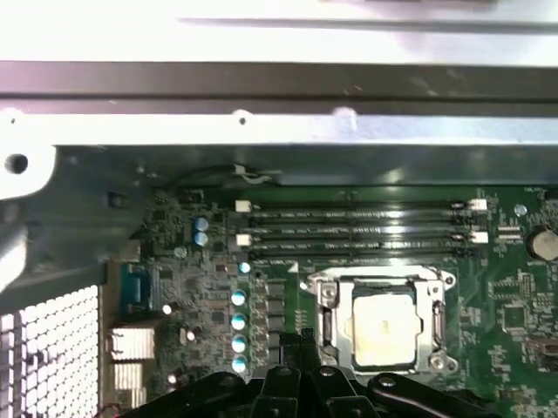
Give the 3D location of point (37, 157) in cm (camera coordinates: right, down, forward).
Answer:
(-5.4, -1.2, 7.6)

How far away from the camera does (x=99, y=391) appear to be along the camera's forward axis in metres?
0.181

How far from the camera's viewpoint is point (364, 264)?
8.86 inches

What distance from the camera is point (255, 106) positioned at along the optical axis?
77 millimetres

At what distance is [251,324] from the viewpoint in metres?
0.221

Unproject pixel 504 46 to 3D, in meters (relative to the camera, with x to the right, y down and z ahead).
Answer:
(0.173, -0.127, 0.260)

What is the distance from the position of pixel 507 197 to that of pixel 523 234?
2.8 centimetres

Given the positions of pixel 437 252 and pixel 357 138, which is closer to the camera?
pixel 357 138

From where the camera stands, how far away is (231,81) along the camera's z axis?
7.7 centimetres

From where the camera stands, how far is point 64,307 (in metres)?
0.152

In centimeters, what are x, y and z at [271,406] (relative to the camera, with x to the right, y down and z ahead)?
(-0.1, 5.0, 8.8)

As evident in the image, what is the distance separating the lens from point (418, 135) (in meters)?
0.079

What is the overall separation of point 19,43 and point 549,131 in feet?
1.012

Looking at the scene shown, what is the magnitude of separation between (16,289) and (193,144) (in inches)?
3.72

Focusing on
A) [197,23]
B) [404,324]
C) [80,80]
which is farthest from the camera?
[197,23]

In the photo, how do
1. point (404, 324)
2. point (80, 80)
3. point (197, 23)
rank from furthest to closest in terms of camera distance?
point (197, 23), point (404, 324), point (80, 80)

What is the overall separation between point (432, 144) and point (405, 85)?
0.049 feet

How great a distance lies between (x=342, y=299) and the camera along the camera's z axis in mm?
218

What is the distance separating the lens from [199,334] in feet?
0.718

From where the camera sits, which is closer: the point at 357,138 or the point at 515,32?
the point at 357,138

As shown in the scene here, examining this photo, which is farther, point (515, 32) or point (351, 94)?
point (515, 32)

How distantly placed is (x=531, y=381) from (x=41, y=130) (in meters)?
0.299

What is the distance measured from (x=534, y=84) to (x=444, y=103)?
0.070ft
